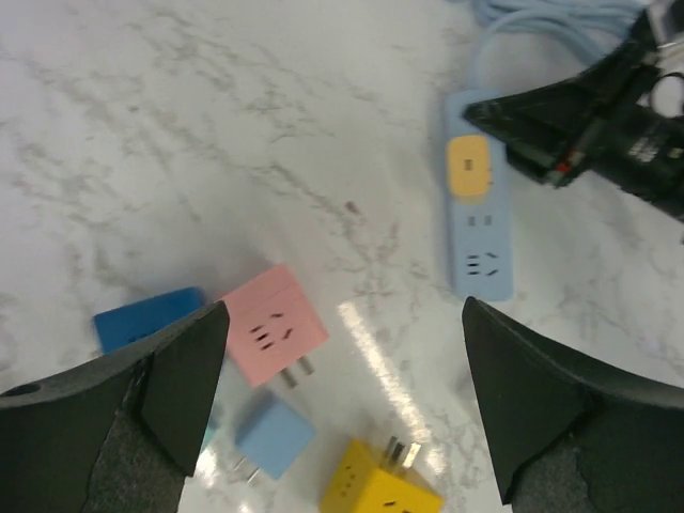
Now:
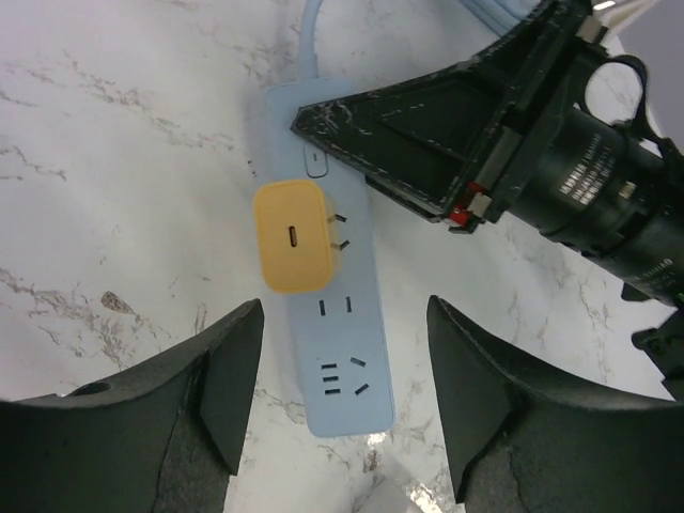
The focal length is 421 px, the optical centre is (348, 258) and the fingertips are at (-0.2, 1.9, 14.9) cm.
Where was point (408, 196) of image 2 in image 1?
[532, 152]
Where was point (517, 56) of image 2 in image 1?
[605, 74]
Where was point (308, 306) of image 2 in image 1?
[461, 219]
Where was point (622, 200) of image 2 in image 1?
[671, 159]
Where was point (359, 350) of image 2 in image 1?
[493, 248]
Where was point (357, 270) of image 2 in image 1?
[497, 199]
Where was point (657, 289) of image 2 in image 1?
out of view
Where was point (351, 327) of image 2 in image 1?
[489, 234]
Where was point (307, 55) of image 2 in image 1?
[471, 75]
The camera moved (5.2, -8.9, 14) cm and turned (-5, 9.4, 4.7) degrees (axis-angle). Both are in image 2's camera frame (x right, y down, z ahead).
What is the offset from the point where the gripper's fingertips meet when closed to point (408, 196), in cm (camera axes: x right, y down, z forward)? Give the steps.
Same point in image 1: (532, 152)
Lens distortion: small
Corrected for the turn = (532, 152) rotated by (5, -9.4, -4.7) degrees = (448, 107)
Parallax in y = 107 - 196 = -89 px
Pixels from centre = 107 - 258 = -151 px
Depth = (focal length * move down - pixels from centre * move ahead) / parallax = (421 * (-8.9) - (-151) * 14) / (-89) = (-3746.9 - (-2114)) / (-89) = -1632.9 / (-89) = 18.3 cm
Right of the camera = (x - centre x) * depth / focal length = (408 - 348) * 18.3 / 421 = 2.6 cm
Down from the camera = (y - centre y) * depth / focal length = (196 - 258) * 18.3 / 421 = -2.7 cm
Offset = (right, down, depth) - fingertips = (2.6, -2.7, 18.3) - (-0.2, 1.9, 14.9) = (2.8, -4.6, 3.4) cm
If I closed now, would that point be between the fingertips? no
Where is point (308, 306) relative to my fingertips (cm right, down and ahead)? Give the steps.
Same point in image 1: (461, 219)
Lens distortion: small
Corrected for the turn = (461, 219) rotated by (5, -9.4, -4.7) degrees = (385, 177)
Parallax in y = 177 - 306 = -129 px
Pixels from centre = 177 - 258 = -81 px
Depth = (focal length * move down - pixels from centre * move ahead) / parallax = (421 * (-8.9) - (-81) * 14) / (-129) = (-3746.9 - (-1134)) / (-129) = -2612.9 / (-129) = 20.3 cm
Right of the camera = (x - centre x) * depth / focal length = (308 - 348) * 20.3 / 421 = -1.9 cm
Down from the camera = (y - centre y) * depth / focal length = (306 - 258) * 20.3 / 421 = 2.3 cm
Offset = (right, down, depth) - fingertips = (-1.9, 2.3, 20.3) - (-0.2, 1.9, 14.9) = (-1.7, 0.4, 5.4) cm
If I closed now, would that point be between the fingertips? no
